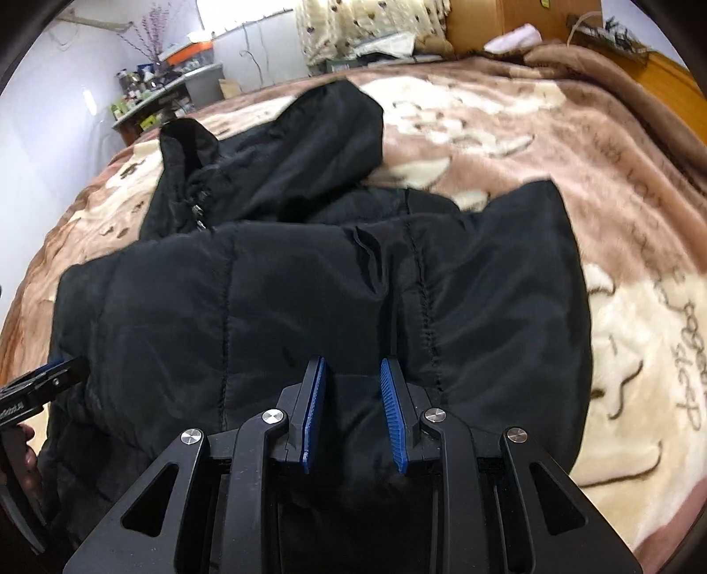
> When you look at this photo, can you tell me which of the two, the point at 468,101 or the point at 147,254, is positioned farther away from the camera that took it? Tell me briefly.
It's the point at 468,101.
> Quick one: depth of the point at 491,316 in cm? Tell me briefly.
11.0 cm or so.
> how far away is the point at 386,341 from the camera in this shot
(in cm) Tell me briefly.
The depth is 11.9 cm.
> i need the depth for the point at 370,357
(in cm) Tell me briefly.
Approximately 11.7 cm.
> Depth of the point at 141,439 from the viewer in cm? Tell me briefly.
Depth: 9.2 cm.
